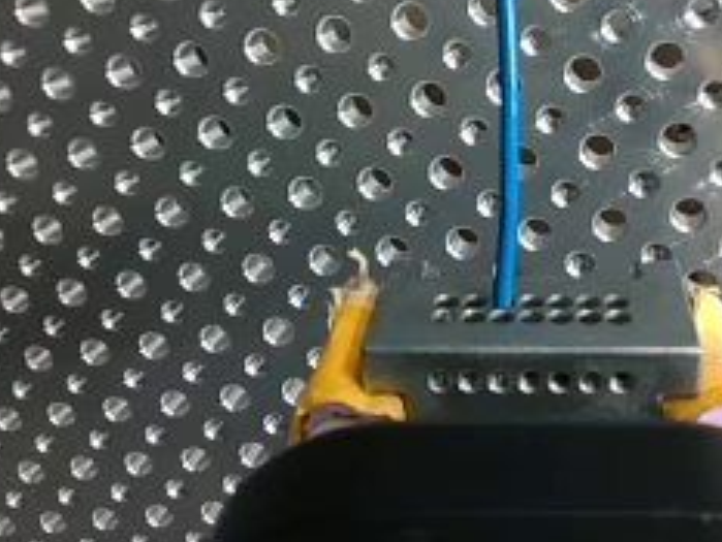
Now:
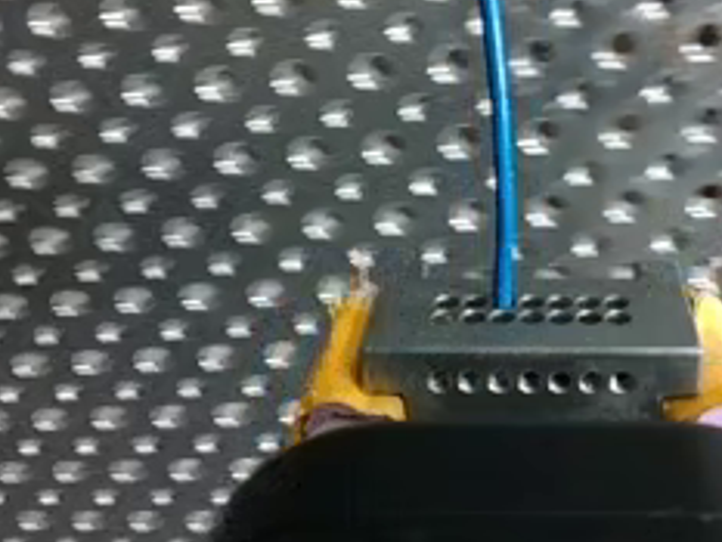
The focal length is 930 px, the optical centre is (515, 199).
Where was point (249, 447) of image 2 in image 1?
hidden
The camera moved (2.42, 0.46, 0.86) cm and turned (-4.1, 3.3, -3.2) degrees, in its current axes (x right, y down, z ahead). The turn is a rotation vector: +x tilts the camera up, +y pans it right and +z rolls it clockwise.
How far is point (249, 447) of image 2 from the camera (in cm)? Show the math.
Same point in image 1: hidden, so can't triangulate
Depth by eye ~ 28.3 cm
